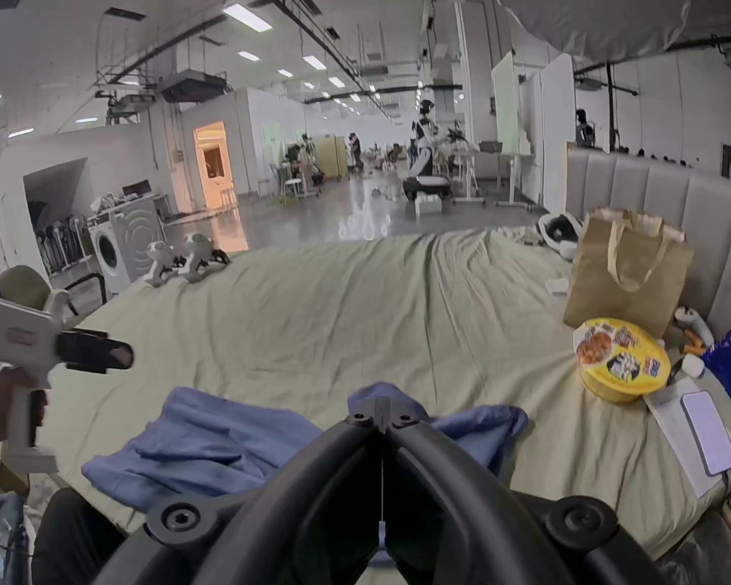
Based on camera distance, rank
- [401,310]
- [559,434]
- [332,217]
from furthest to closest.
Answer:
1. [332,217]
2. [401,310]
3. [559,434]

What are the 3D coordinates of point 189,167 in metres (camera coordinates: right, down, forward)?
(-4.811, -3.299, 6.444)

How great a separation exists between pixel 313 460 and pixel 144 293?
1.270 m

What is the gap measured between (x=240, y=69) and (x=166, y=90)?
82.10 inches

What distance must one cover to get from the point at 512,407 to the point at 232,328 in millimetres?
622

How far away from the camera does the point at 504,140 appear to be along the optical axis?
137.94 inches

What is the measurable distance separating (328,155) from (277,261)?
6.607 meters

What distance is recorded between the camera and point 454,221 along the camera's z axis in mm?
3070

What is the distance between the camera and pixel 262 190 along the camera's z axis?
6.670m

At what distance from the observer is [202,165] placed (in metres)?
6.468

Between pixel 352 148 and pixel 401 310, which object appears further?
pixel 352 148

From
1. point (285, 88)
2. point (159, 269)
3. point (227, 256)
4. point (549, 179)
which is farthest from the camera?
point (285, 88)

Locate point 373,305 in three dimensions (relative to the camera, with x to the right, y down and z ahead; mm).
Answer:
(19, 31, 689)

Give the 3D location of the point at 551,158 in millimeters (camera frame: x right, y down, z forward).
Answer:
(2063, -1491, 2558)

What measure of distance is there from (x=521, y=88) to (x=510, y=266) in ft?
13.123

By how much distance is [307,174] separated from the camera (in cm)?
615.9

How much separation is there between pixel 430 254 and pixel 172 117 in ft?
27.408

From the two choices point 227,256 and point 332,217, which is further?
point 332,217

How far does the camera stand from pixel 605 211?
43.6 cm

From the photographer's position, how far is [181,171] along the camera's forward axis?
6.326 m

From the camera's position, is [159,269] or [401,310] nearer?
[401,310]

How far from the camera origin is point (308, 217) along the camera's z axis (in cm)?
414.4

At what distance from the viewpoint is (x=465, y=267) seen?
818 millimetres
